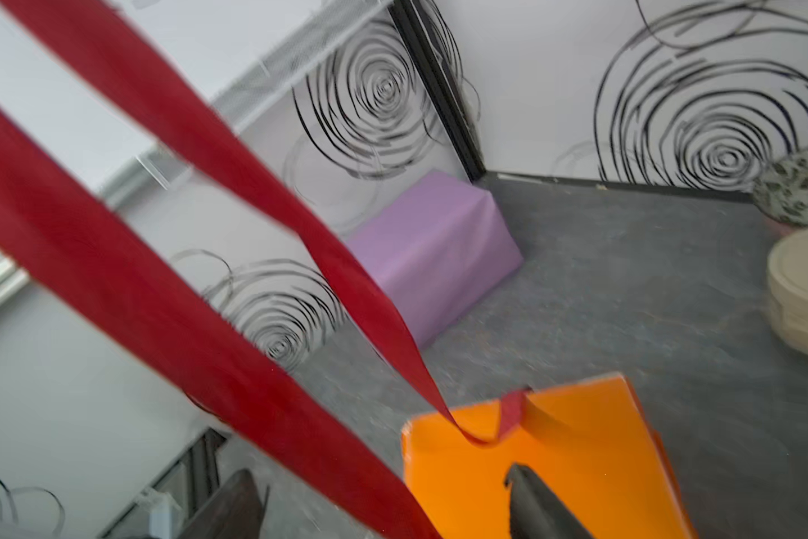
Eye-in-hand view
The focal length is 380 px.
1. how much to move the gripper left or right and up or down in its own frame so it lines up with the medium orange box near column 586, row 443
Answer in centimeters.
Right: 13.6 centimeters / down: 12.2 centimeters.
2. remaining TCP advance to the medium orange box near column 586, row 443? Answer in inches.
4.6 inches.
